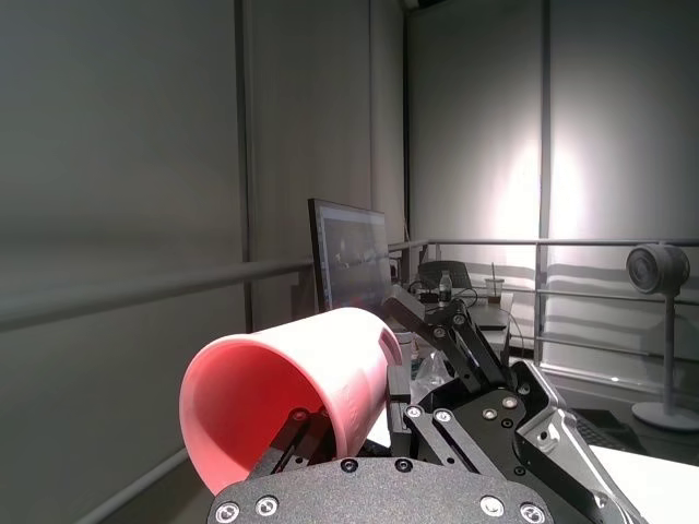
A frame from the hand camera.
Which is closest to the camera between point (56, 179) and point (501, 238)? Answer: Point (56, 179).
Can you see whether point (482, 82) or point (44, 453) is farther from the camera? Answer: Point (482, 82).
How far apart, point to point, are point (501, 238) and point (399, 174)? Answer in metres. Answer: Approx. 0.83 metres.
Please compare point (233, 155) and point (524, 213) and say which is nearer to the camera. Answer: Point (233, 155).
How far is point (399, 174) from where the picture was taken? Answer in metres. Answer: Approx. 3.04 metres.
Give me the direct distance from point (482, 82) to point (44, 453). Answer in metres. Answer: Approx. 2.97 metres.
